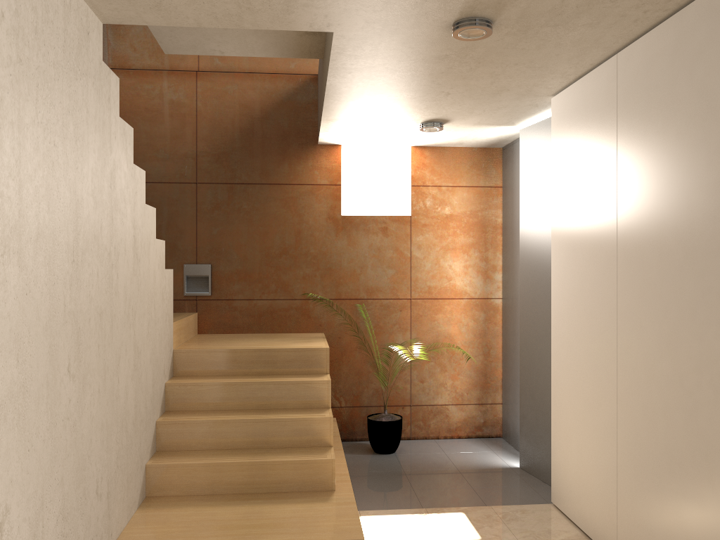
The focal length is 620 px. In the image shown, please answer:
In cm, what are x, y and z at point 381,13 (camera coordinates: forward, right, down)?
(258, 9, -107)

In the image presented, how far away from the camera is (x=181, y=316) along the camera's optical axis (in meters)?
4.73

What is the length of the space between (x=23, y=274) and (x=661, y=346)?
2.45 meters

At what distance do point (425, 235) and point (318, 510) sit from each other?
8.99 ft

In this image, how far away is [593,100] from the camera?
10.7 feet

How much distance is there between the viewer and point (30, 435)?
198cm

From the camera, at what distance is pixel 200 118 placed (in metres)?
5.19

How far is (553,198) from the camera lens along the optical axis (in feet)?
12.4

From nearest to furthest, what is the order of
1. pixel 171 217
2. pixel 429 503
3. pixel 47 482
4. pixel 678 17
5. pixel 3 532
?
pixel 3 532 → pixel 47 482 → pixel 678 17 → pixel 429 503 → pixel 171 217

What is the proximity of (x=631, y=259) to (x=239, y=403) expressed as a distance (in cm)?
248

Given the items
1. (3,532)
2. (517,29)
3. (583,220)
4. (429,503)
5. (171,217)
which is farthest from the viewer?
(171,217)

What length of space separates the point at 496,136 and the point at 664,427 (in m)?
2.93

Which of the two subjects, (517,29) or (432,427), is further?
(432,427)

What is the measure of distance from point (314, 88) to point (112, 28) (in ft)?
5.78

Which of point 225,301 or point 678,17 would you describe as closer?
point 678,17

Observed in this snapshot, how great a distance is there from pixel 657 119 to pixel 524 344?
2.20 meters

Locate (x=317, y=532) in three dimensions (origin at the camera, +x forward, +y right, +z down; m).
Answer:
(2.98, -0.20, 1.25)

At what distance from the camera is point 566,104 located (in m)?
3.60

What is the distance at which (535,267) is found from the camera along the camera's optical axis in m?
4.40

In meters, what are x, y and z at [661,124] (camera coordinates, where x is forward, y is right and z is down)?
(2.65, 1.28, -0.62)

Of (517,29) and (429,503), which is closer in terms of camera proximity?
(517,29)

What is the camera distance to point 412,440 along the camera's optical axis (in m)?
5.35

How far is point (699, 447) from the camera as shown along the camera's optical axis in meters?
2.40
